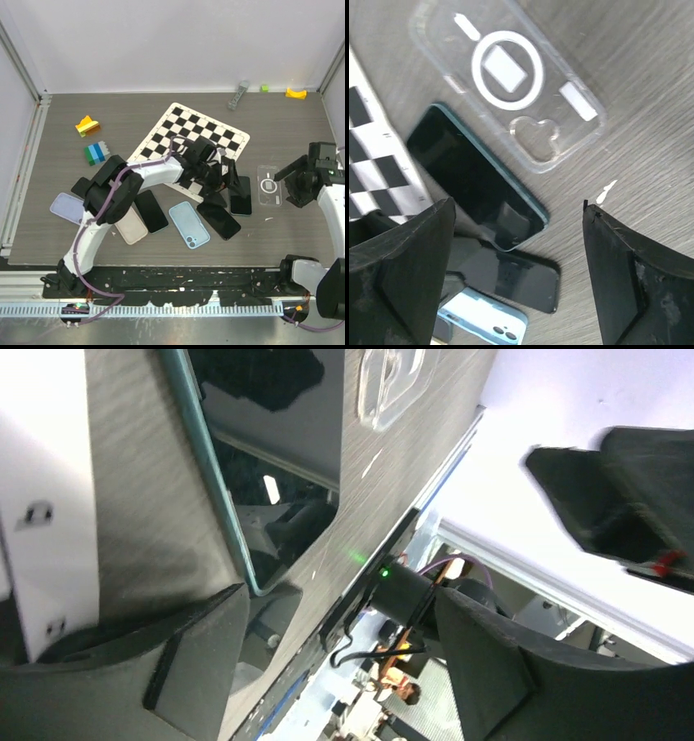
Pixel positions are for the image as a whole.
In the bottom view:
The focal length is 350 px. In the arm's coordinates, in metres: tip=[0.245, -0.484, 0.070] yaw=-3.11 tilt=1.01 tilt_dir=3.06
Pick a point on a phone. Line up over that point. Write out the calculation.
Phone: pixel (270, 447)
Going straight down, the gripper lands at: (261, 545)
Gap right in the picture ≈ 0.018 m
Gap up in the picture ≈ 0.044 m
Picture right, in the arm's axes = (cos(yaw), sin(yaw)) = (cos(-3.11), sin(-3.11)) = (-1.000, -0.032)
Picture up, in the arm's axes = (-sin(yaw), cos(yaw)) = (0.032, -1.000)
Move = gap right × picture right + gap up × picture up = 0.018 × (-1.000, -0.032) + 0.044 × (0.032, -1.000) = (-0.017, -0.045) m
Goal = tip + move = (0.245, -0.484) + (-0.017, -0.045) = (0.228, -0.529) m
Distance to move = √((-0.017)² + (-0.045)²) = 0.048 m
Lined up to begin with (within 0.02 m)? 0.048 ≥ 0.02, so no
